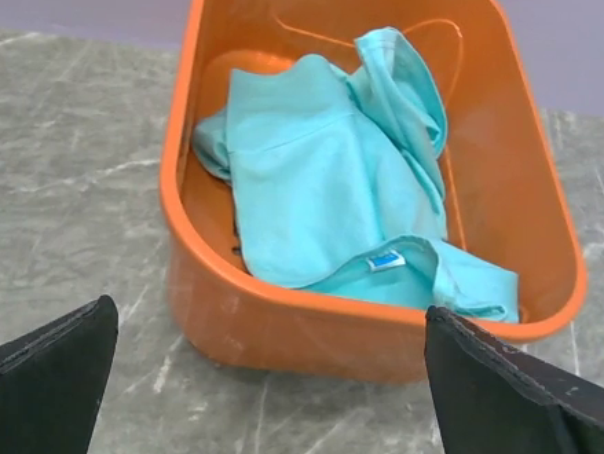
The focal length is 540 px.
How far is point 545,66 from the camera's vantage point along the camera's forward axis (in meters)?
0.70

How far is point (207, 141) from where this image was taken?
1.495ft

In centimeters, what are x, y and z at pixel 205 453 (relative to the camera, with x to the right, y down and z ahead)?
(-6.9, 16.1, 37.3)

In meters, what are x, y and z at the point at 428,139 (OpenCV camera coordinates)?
(0.115, -0.079, 0.498)

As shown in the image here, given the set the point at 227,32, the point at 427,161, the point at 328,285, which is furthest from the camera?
the point at 227,32

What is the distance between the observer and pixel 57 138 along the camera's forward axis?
0.48 meters

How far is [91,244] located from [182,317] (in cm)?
11.8

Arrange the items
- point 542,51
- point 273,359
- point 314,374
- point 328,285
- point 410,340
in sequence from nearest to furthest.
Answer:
point 410,340 < point 273,359 < point 328,285 < point 314,374 < point 542,51

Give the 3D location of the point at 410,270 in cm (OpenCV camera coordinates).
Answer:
(7.7, 3.1, 38.3)

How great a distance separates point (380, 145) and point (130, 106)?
246mm

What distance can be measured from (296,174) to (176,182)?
0.17 metres

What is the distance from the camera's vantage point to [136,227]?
17.92 inches

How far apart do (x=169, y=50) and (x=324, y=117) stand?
0.721ft

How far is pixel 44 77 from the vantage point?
1.684ft

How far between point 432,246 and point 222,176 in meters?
0.20

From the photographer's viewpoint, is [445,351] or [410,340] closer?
[445,351]

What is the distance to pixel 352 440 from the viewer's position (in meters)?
0.41

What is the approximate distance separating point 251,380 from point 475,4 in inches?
15.69

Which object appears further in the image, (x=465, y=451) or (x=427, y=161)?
(x=427, y=161)

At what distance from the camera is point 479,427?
4.15 inches

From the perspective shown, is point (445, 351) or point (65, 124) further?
point (65, 124)

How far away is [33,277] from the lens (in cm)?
40.4

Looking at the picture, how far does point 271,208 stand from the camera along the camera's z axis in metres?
0.44
